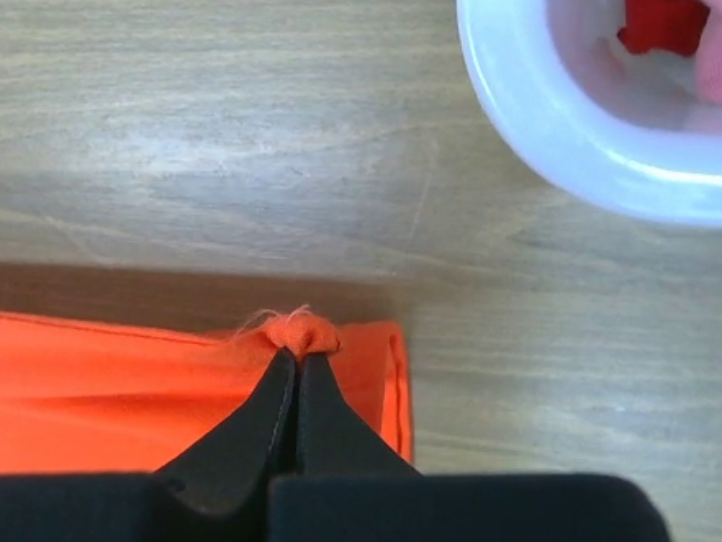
pixel 676,292 z-depth (centimeters):
21.0
pixel 342,94 distance from viewpoint (centimeters):
21.9
pixel 197,469 camera distance (centimeters):
8.1
pixel 636,420 depth (from camera) (centimeters):
21.9
